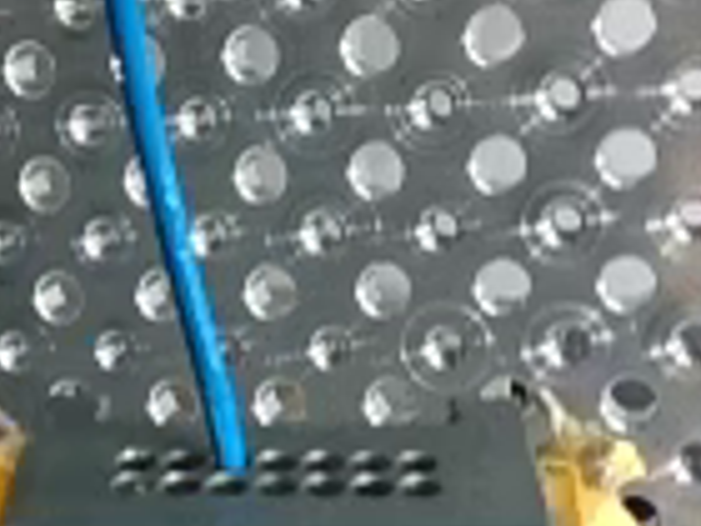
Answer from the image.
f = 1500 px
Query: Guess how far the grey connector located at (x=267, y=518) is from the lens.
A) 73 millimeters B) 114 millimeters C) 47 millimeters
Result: B
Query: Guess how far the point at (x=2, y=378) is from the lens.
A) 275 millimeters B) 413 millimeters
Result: A
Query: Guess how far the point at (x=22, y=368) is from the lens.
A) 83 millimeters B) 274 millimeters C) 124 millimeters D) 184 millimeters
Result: B
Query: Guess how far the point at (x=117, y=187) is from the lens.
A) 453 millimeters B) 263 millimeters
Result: B
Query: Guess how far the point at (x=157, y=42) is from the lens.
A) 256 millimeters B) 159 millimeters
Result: A
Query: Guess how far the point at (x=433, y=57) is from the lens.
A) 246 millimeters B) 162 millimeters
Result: A
